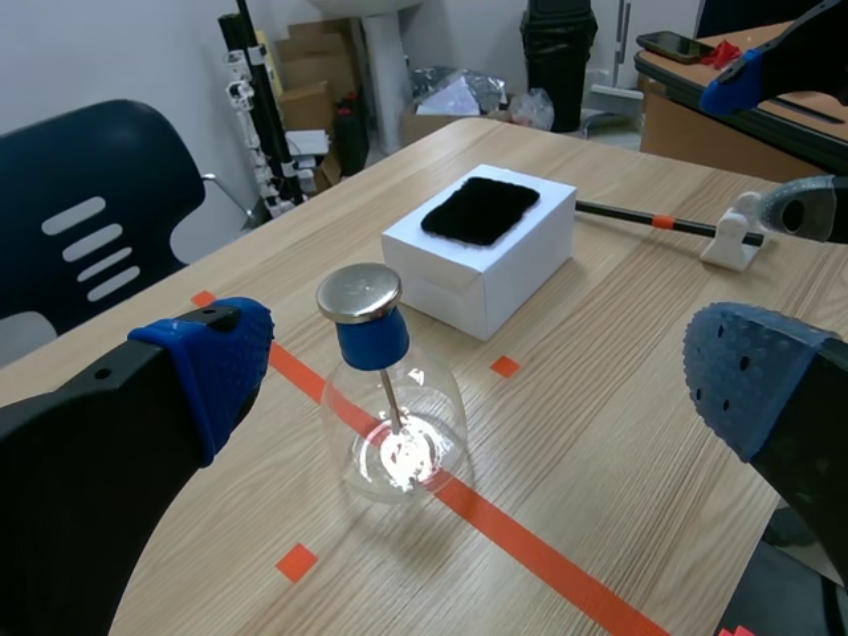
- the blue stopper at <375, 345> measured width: 37 mm.
